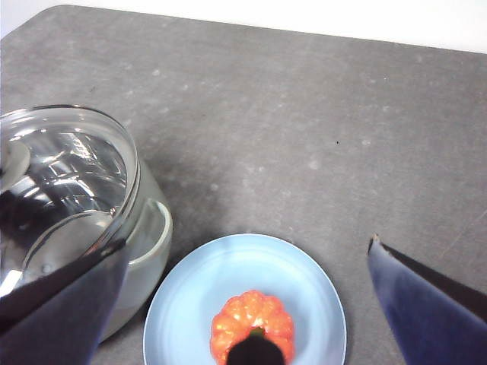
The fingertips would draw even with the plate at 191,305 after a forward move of 7.4 in.
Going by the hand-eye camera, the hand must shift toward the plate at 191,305 down.
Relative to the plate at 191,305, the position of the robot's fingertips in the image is higher.
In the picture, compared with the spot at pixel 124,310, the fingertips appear higher.
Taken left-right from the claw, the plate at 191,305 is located 2.5 in left.
